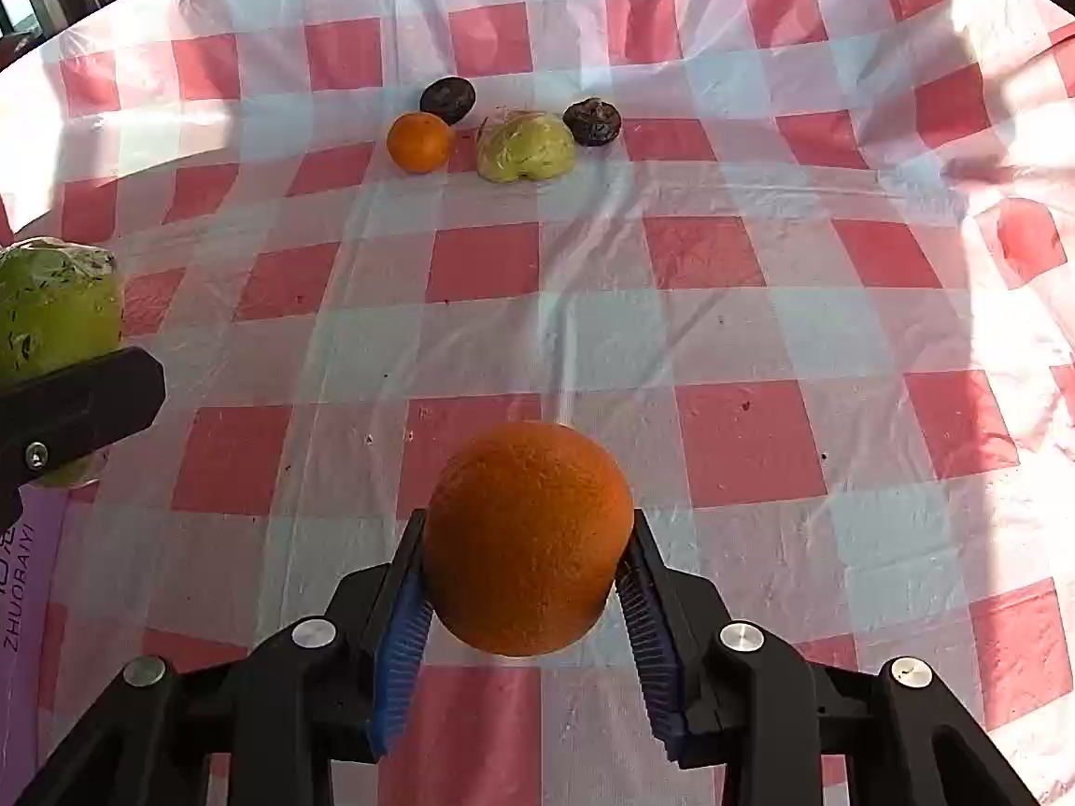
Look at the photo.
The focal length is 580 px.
With a gradient filter shading the lower part of the frame, which of the dark round fruit at 452,96 or the orange at 530,509 receives heavier shading?
a. the dark round fruit
b. the orange
-> b
Suppose a depth sensor's output is colored so far things are bright and near things are dark. Which of the dark round fruit at 452,96 or the orange at 530,509 shows up darker?
a. the orange
b. the dark round fruit
-> a
